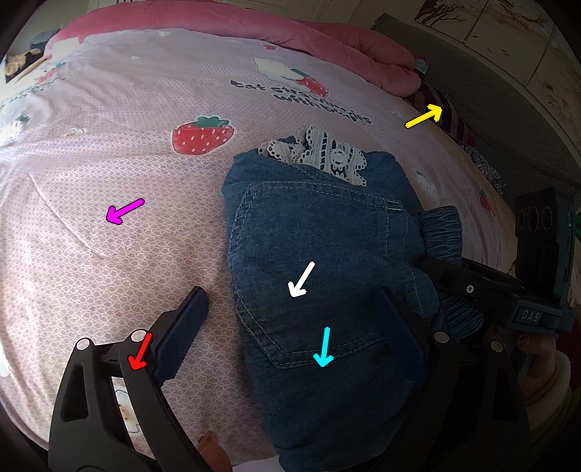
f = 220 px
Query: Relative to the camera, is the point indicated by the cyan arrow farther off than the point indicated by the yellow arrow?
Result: no
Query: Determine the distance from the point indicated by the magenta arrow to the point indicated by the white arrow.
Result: ~12.2 cm
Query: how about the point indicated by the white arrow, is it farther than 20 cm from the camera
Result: no
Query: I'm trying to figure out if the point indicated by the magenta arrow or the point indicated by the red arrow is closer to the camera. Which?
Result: Should be the point indicated by the red arrow.
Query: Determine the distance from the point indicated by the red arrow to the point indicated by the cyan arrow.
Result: Around 8.4 cm, point to point.
